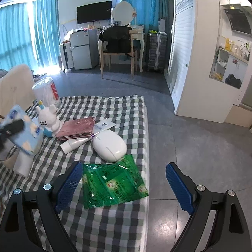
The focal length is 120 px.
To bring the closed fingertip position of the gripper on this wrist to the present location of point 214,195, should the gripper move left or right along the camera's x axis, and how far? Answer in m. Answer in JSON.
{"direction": "right", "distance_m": 0.063}

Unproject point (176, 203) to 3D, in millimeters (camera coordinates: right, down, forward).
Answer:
(295, 441, 541)

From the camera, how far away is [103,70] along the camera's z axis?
193.3cm

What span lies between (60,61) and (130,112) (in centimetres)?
299.7

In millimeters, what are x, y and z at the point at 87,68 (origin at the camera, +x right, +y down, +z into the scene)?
(-741, -1132, 2067)

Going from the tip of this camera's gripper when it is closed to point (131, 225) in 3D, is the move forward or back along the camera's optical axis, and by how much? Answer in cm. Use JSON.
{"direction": "back", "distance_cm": 1.9}

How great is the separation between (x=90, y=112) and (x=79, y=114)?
0.028m

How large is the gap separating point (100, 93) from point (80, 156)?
1.281m

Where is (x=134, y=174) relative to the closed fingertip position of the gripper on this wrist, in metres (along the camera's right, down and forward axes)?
(0.012, 0.027, 0.030)

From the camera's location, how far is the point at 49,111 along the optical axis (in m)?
0.196

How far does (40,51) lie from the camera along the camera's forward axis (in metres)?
2.140

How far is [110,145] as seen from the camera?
179mm

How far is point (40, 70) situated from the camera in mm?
2514

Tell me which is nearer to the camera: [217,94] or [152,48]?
[217,94]

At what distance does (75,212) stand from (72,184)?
84mm

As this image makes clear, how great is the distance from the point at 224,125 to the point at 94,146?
1.399 metres

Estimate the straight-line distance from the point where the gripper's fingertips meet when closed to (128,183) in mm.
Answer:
40

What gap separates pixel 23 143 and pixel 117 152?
15.3cm

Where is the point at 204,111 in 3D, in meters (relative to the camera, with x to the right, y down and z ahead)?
(0.757, -0.145, 0.972)

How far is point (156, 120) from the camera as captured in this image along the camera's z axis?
102.7 cm

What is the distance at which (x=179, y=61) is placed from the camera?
103.4cm

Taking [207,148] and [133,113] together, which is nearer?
[133,113]

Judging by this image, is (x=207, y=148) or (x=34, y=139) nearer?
(x=34, y=139)

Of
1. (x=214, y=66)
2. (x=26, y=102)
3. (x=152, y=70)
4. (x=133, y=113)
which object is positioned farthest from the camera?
(x=152, y=70)

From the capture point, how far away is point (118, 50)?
130.5 centimetres

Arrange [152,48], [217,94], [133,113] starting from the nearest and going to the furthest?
1. [133,113]
2. [217,94]
3. [152,48]

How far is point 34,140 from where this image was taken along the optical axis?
0.500 ft
